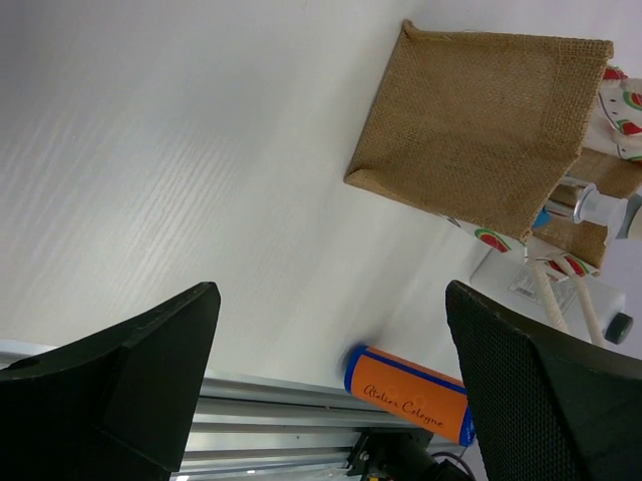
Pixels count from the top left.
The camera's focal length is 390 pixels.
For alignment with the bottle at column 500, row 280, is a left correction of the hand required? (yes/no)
no

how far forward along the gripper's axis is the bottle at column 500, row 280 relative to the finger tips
8.5 inches

